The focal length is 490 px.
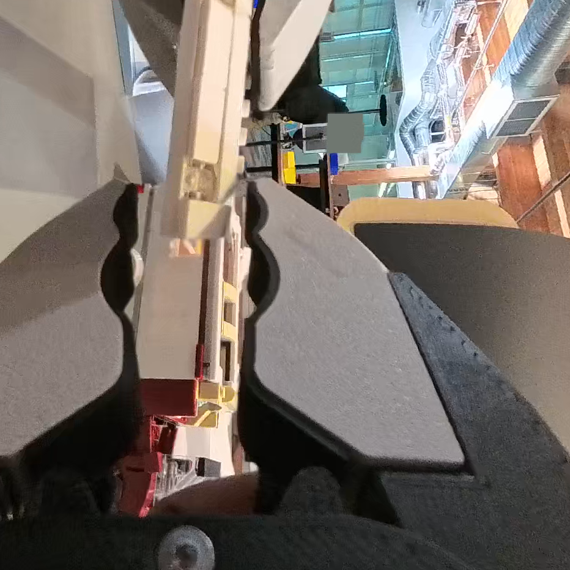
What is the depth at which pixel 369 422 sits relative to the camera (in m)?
0.07

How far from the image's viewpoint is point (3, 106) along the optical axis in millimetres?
169

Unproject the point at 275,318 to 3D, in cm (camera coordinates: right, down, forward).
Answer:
(-0.3, 0.5, 8.6)

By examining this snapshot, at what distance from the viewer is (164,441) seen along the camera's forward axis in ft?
0.93

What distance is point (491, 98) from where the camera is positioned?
474.3 centimetres

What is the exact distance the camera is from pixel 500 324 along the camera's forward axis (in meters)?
0.67

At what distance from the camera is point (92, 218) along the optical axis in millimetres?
102

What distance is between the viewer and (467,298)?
65.8 cm

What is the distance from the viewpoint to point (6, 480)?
0.06 metres

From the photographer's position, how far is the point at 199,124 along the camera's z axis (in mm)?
94

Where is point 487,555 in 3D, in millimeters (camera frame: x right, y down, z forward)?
(21, 28, 63)

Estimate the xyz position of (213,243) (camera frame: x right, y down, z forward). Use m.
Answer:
(-0.041, -0.024, 0.265)
